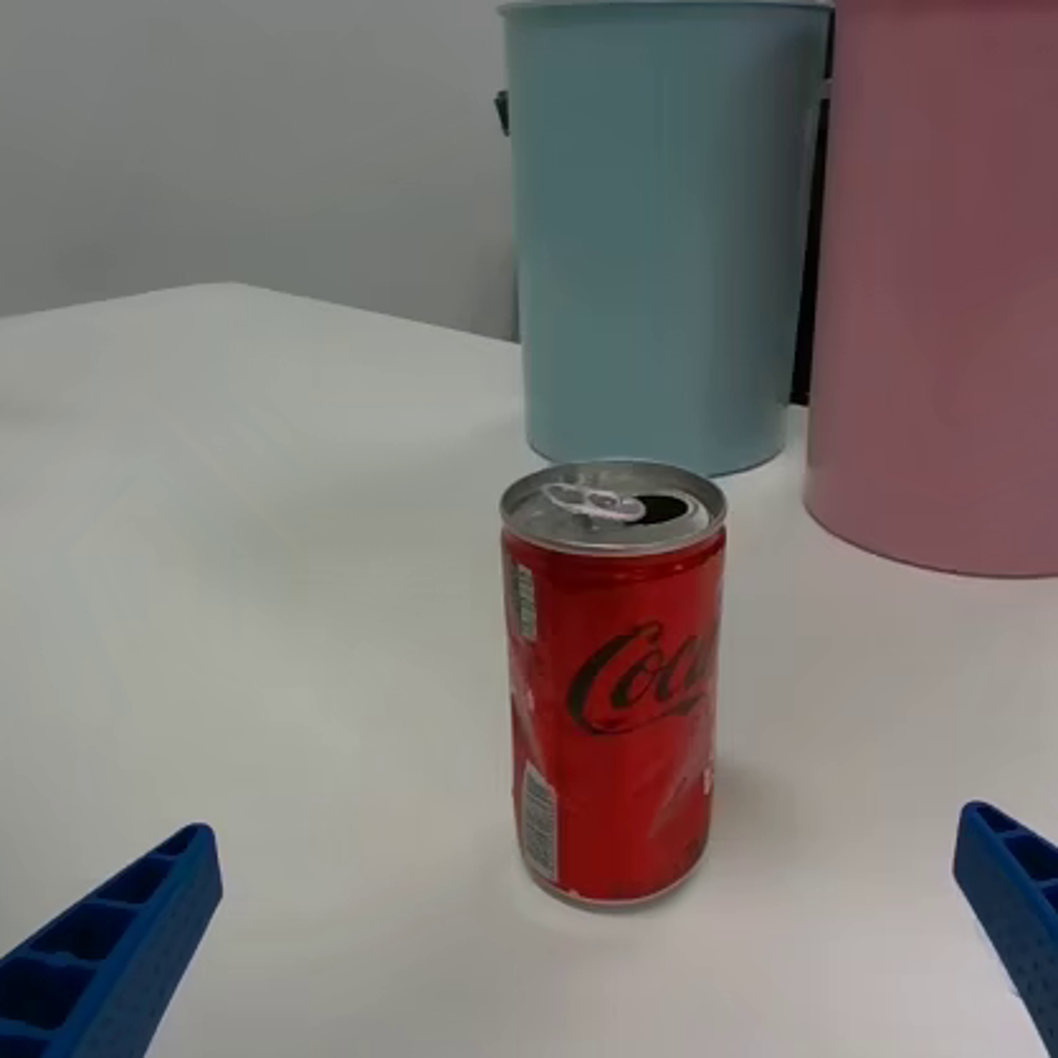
**wondering how long the can is
(in centimeters) A rough figure will do.**
Approximately 11 centimeters

**Please report the distance between the lens and the can. (in centimeters) A rough figure will do.**
Approximately 21 centimeters

**Would the can go between two walls 7 centimeters apart? Answer yes or no.**
Yes

